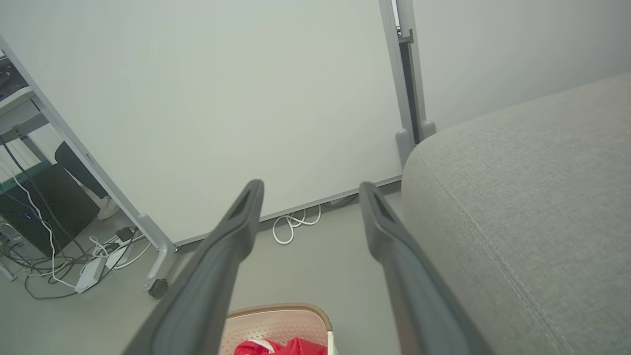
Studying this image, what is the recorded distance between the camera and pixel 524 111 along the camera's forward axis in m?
0.379

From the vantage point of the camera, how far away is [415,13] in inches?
22.90

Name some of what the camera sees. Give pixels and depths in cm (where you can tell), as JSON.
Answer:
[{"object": "seat", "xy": [532, 197], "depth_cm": 24.1}, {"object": "clothing", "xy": [284, 348]}]

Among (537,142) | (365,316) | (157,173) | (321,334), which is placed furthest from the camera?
(157,173)

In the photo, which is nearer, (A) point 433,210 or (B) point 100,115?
(A) point 433,210

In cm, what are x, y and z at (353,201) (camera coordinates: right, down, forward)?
(15.2, 9.6, 90.9)

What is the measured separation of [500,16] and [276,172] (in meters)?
0.747

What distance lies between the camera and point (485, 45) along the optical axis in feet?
2.021

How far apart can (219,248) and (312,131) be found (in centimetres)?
68.0

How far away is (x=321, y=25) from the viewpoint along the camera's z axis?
597 mm

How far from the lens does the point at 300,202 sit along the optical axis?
0.869 metres

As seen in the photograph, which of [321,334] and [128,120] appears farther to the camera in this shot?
[128,120]

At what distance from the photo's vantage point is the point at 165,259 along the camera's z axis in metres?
0.905

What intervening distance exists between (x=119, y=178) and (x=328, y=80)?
767 millimetres

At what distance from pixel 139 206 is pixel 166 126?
35.6cm

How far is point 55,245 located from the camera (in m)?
1.434

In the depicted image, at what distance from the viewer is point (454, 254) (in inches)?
11.14

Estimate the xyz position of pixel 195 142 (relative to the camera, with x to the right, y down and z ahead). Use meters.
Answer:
(-0.365, -0.105, 0.747)
